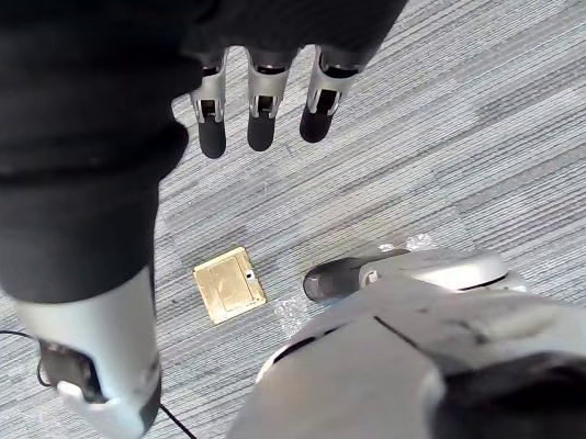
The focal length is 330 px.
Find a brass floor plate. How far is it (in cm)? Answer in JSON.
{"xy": [230, 286], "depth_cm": 63.0}
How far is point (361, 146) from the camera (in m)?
0.60
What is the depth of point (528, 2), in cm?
56.5
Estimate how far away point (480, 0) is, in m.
0.58
